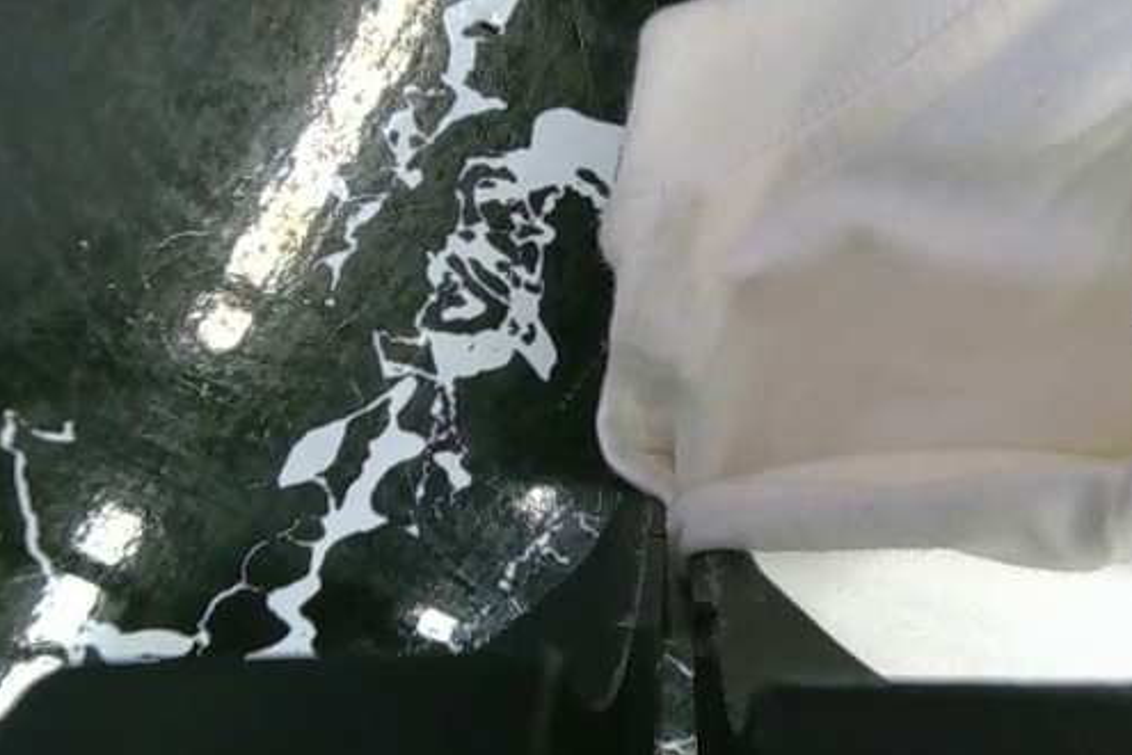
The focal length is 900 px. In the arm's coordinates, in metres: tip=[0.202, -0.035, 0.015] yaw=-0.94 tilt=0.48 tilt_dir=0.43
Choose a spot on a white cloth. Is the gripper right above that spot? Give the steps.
White cloth: at (1014, 223)
Where the gripper would land: (678, 500)
Gap right in the picture: about 0.051 m
Gap up in the picture: about 0.049 m
Picture right, in the arm's axes = (cos(yaw), sin(yaw)) = (cos(-0.94), sin(-0.94)) = (0.590, -0.808)
Picture up, in the arm's axes = (-sin(yaw), cos(yaw)) = (0.808, 0.590)
Move = gap right * picture right + gap up * picture up = 0.051 * (0.590, -0.808) + 0.049 * (0.808, 0.590) = (0.070, -0.012) m
Target = tip + move = (0.202, -0.035) + (0.070, -0.012) = (0.272, -0.047) m
Length of the move = sqrt(0.070^2 + (-0.012)^2) = 0.071 m
Lined up (within 0.02 m)? 0.071 >= 0.02, so no
